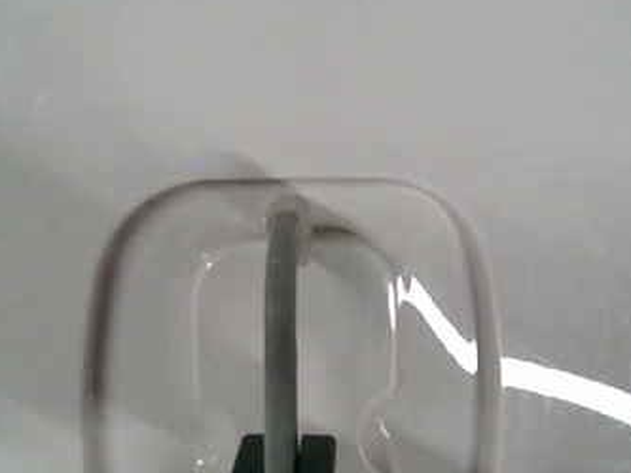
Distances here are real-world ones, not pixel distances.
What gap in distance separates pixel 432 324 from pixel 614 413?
0.180ft

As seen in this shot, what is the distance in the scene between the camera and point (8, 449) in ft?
0.556

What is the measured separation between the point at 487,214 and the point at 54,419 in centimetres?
11.2

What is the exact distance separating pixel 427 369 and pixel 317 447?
0.039 metres

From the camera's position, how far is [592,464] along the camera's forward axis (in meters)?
0.189

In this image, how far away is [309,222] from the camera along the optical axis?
0.170 metres

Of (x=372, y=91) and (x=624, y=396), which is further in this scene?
(x=624, y=396)

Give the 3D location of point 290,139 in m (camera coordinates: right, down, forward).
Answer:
(-0.006, -0.022, 0.166)

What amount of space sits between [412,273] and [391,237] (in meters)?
0.010

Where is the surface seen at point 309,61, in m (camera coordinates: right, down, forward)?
(-0.001, -0.039, 0.164)

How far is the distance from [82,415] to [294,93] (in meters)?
0.089

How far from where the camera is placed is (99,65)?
158 millimetres

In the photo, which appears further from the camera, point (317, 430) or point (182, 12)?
point (317, 430)

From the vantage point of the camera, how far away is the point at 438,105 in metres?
0.169

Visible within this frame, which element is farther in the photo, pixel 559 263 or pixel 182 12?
pixel 559 263

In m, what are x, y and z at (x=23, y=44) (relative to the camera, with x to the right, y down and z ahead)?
(-0.062, -0.041, 0.155)

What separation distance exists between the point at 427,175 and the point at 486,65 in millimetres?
29

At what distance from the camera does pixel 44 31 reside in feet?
0.510

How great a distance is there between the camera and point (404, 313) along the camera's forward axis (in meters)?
0.178

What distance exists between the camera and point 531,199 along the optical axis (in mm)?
177

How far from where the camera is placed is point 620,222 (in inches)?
7.10
